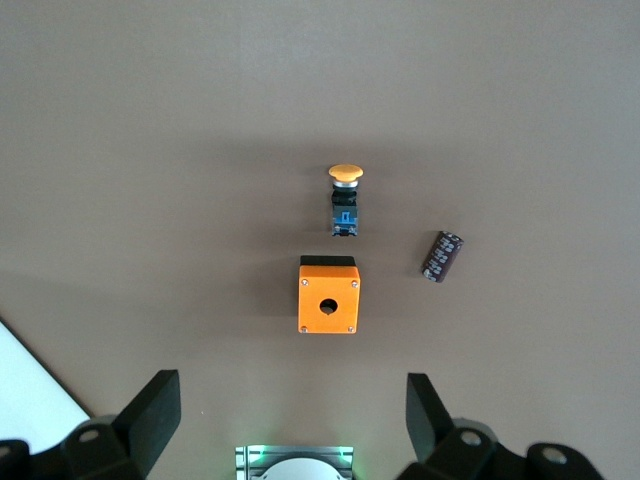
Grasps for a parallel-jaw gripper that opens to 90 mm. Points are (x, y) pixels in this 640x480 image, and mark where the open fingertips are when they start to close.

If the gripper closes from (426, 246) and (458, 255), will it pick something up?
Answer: Yes

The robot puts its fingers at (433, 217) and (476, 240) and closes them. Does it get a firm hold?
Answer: No

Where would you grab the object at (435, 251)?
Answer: [[420, 253], [461, 254]]

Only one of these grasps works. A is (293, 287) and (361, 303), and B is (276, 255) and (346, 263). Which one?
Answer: A

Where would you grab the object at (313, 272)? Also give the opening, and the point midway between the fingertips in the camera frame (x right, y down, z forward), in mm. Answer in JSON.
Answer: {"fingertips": [[291, 292], [363, 293]], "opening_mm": 90, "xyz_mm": [6, 65, 490]}

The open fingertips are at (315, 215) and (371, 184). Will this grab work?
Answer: Yes

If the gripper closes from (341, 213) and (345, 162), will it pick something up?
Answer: No

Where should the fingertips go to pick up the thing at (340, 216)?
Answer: [[322, 199], [363, 197]]

